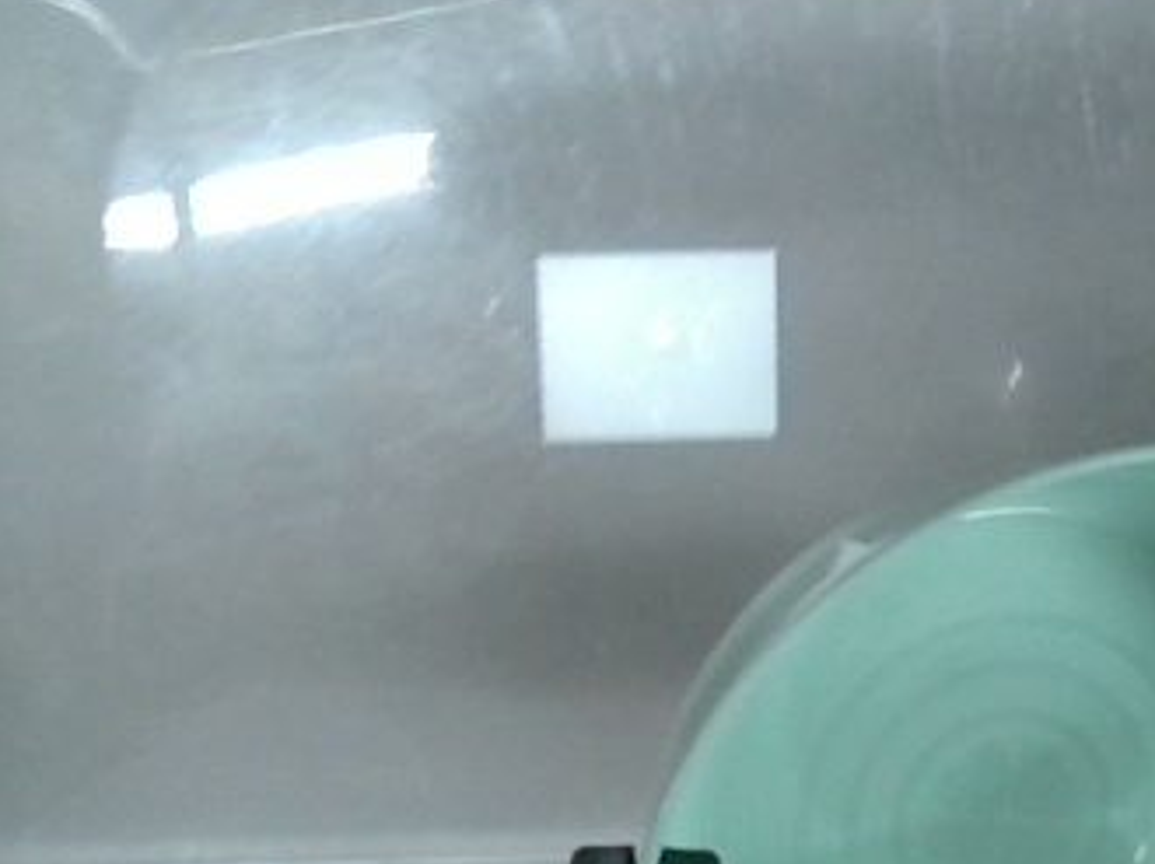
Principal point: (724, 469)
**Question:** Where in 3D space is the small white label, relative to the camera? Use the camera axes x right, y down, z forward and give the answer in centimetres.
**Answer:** (-1.3, -2.5, 26.0)

